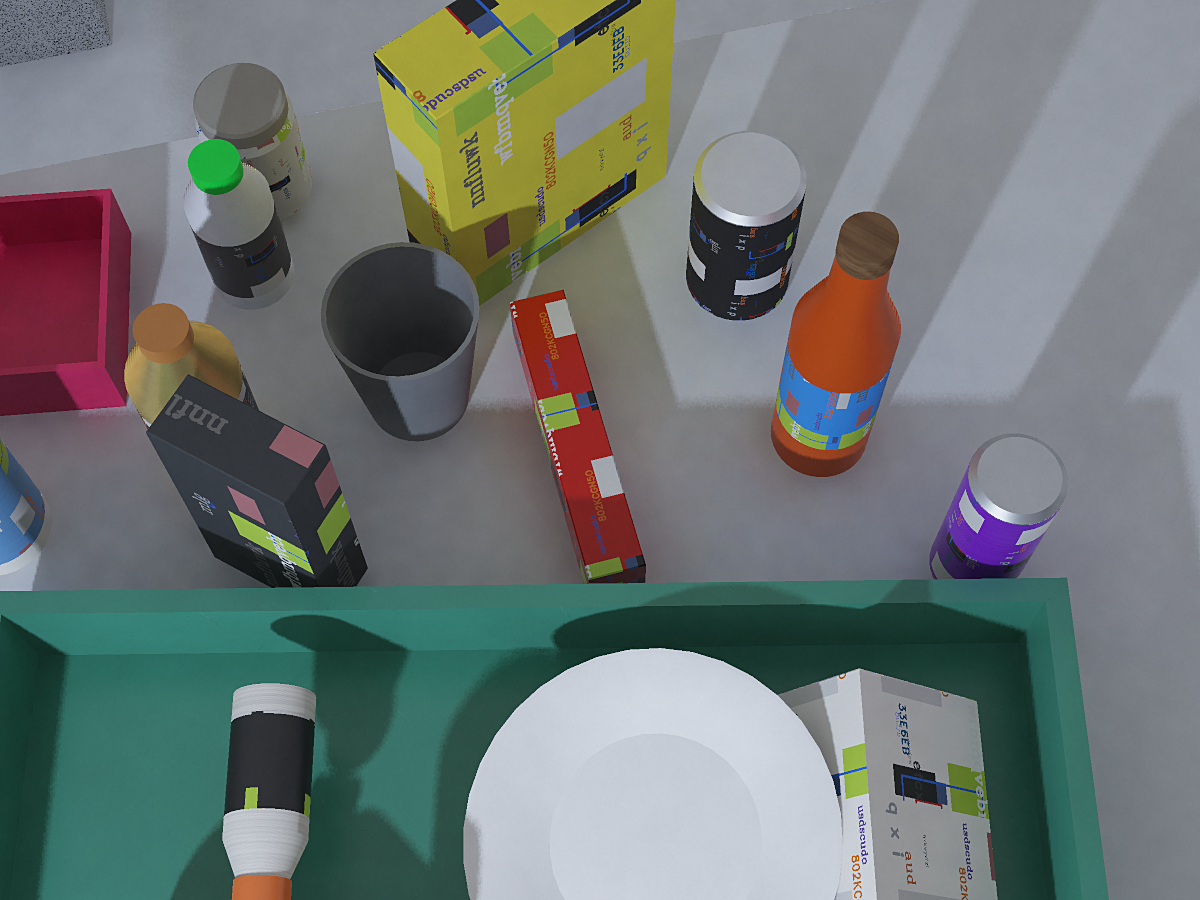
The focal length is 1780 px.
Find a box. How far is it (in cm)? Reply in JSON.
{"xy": [257, 490], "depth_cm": 89.3}
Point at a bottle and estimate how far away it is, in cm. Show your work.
Pixel: (237, 227)
Opposite edges: (195, 236), (276, 211)
Size in pixels = sqrt((276 - 195)**2 + (236 - 211)**2) = 85 px
True size ~ 5.1 cm
Distance = focal length * true size / size in pixels = 1780 * 5.1 / 85 = 106.8 cm
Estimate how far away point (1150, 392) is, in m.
1.11
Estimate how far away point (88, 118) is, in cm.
218.4
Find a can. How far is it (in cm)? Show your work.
Pixel: (744, 224)
Opposite edges: (690, 217), (796, 234)
Size in pixels = sqrt((796 - 690)**2 + (234 - 217)**2) = 107 px
True size ~ 6.3 cm
Distance = focal length * true size / size in pixels = 1780 * 6.3 / 107 = 104.8 cm
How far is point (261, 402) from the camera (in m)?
1.11
